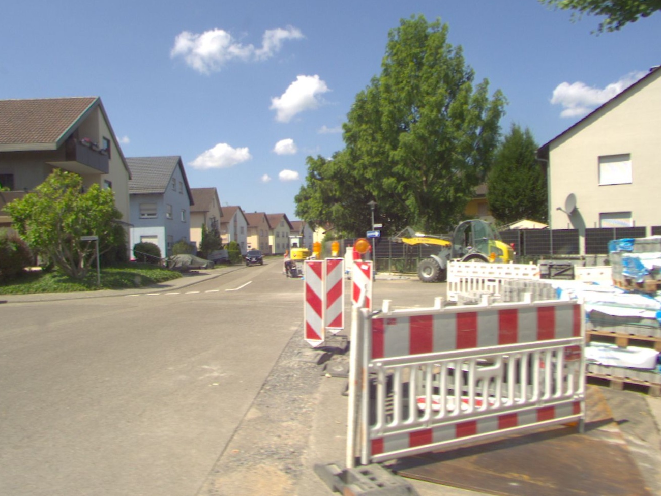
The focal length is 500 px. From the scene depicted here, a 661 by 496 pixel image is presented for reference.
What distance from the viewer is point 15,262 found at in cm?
2003

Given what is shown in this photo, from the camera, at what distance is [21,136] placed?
24804 millimetres

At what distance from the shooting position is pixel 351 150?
97.5 feet

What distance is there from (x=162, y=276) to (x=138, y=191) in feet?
66.9

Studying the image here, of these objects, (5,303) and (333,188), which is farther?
(333,188)

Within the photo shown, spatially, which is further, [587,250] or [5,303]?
[587,250]

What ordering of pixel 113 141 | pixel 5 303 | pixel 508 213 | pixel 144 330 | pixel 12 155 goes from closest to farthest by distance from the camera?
1. pixel 144 330
2. pixel 5 303
3. pixel 12 155
4. pixel 113 141
5. pixel 508 213

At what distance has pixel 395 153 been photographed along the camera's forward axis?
28242 mm

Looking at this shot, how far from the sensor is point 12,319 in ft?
34.3

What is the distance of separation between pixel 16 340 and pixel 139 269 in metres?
19.9

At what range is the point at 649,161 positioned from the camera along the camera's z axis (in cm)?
2536

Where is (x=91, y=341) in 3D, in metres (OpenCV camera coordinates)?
(-3.70, 1.40, 7.47)

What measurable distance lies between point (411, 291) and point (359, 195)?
20331 millimetres

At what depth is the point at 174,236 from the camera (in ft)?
156

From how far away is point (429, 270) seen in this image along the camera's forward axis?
832 inches

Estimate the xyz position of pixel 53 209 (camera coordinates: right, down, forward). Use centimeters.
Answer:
(-1123, -151, 1942)

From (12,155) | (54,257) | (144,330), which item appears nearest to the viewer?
(144,330)

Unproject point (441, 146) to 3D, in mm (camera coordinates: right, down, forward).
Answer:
(6096, -5446, 28428)

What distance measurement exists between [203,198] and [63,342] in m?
61.8

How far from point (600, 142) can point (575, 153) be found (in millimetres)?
1155

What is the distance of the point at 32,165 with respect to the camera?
25.5 m

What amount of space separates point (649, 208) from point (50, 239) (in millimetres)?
28097

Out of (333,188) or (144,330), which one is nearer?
(144,330)
